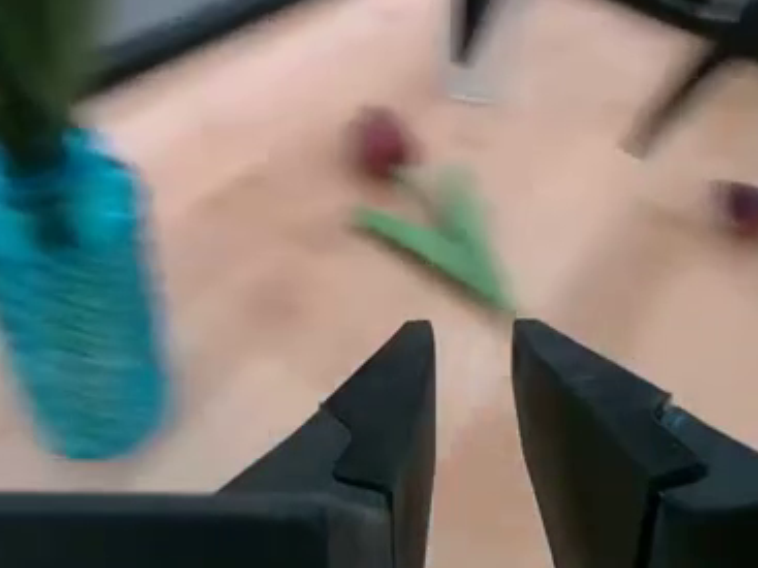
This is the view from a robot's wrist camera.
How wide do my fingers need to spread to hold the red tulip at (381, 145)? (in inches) Approximately 1.4 inches
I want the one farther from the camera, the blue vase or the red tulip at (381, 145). The red tulip
